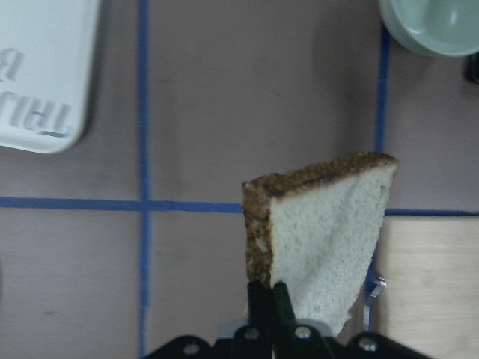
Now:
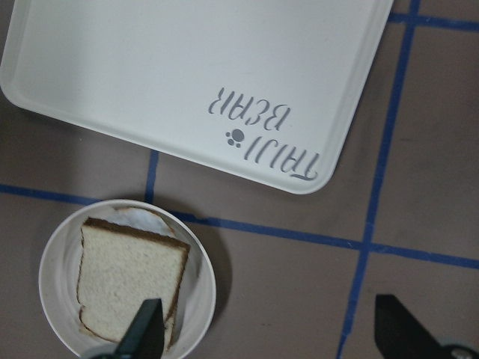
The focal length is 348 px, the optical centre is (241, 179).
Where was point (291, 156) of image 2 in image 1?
[35, 110]
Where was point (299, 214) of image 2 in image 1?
[60, 179]
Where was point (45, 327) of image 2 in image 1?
out of view
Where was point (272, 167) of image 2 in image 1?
[13, 125]
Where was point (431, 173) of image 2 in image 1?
[201, 114]
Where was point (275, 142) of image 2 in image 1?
[11, 95]
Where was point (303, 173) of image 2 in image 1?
[53, 129]
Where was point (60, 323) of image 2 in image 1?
out of view
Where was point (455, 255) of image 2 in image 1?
[242, 200]
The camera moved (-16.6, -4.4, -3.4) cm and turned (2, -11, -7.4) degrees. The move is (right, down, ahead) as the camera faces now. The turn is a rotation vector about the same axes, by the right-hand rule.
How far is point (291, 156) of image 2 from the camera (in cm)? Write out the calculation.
In image 1: (35, 110)
Lens distortion: small
Corrected for the turn = (35, 110) rotated by (-2, 11, 7.4) degrees = (126, 108)
Parallax in x = 126 - 291 = -165 px
Pixels from centre = 126 - 241 = -115 px
Depth = (focal length * move right - pixels from centre * move ahead) / parallax = (348 * (-16.6) - (-115) * (-3.4)) / (-165) = (-5776.8 - 391) / (-165) = -6167.8 / (-165) = 37.4 cm
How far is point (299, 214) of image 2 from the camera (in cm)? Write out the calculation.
In image 1: (60, 179)
Lens distortion: small
Corrected for the turn = (60, 179) rotated by (-2, 11, 7.4) degrees = (139, 173)
Parallax in x = 139 - 299 = -160 px
Pixels from centre = 139 - 241 = -102 px
Depth = (focal length * move right - pixels from centre * move ahead) / parallax = (348 * (-16.6) - (-102) * (-3.4)) / (-160) = (-5776.8 - 346.8) / (-160) = -6123.6 / (-160) = 38.3 cm
